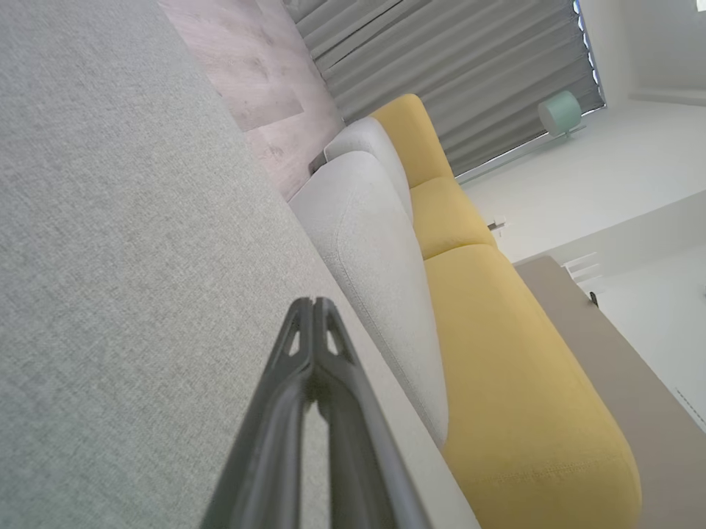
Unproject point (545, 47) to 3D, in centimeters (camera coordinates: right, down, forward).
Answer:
(156.9, -178.6, 315.1)

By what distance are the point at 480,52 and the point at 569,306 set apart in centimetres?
256.8

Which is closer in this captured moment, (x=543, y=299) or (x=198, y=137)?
(x=198, y=137)

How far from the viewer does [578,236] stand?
1.877 metres

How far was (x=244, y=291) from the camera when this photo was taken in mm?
224

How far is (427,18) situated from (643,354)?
115.16 inches

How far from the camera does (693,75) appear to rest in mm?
2597

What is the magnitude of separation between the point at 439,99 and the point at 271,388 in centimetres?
368.9

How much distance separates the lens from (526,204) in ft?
7.994

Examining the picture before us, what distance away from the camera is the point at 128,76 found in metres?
0.213

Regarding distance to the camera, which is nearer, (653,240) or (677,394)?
(677,394)

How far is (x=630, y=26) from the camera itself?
2.977 m

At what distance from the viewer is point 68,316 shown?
0.120 m

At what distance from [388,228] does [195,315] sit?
793mm

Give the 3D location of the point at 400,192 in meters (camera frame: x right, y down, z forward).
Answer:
(0.232, -0.362, 1.874)

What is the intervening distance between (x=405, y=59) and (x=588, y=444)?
3275 mm

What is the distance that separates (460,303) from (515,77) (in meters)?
2.784

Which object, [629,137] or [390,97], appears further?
[390,97]

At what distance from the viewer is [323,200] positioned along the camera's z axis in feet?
2.814

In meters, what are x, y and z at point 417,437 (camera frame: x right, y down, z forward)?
(0.080, 0.217, 0.450)

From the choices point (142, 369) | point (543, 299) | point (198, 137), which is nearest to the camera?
point (142, 369)

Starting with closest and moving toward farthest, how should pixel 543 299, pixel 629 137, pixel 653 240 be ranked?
pixel 543 299, pixel 653 240, pixel 629 137

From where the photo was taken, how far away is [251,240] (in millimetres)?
262
